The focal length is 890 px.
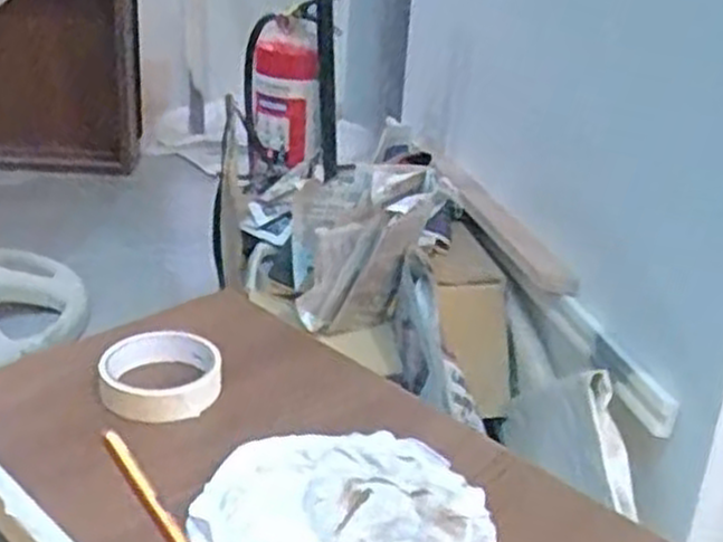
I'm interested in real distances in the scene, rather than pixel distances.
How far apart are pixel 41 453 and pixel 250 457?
5.78 inches

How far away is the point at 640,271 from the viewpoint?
1469 millimetres

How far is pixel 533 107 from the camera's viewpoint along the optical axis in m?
1.457

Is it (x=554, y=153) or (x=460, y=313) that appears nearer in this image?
(x=460, y=313)

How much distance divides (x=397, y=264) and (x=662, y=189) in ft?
1.867

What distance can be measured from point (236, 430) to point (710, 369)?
1.093 metres

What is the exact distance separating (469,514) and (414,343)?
398 mm

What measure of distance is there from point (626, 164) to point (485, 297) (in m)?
0.318

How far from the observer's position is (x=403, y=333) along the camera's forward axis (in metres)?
0.974

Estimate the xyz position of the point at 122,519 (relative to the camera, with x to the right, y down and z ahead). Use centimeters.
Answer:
(-14.7, 15.2, 55.6)

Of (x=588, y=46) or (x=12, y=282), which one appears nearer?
(x=588, y=46)

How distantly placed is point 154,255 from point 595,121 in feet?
2.795

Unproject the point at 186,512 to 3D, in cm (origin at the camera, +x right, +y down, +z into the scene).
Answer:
(-10.6, 14.6, 54.7)

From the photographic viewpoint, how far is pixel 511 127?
152.9 centimetres

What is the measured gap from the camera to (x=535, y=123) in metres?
1.499

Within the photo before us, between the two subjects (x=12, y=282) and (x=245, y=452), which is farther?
(x=12, y=282)

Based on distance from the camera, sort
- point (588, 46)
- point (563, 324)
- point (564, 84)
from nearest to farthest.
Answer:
point (563, 324)
point (588, 46)
point (564, 84)

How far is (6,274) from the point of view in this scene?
1.404m

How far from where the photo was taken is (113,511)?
56.1 cm

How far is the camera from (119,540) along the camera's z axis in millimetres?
546

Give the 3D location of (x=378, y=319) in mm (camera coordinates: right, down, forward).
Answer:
(20, 55, 1032)

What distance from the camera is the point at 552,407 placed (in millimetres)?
985

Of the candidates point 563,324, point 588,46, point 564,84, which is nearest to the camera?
point 563,324
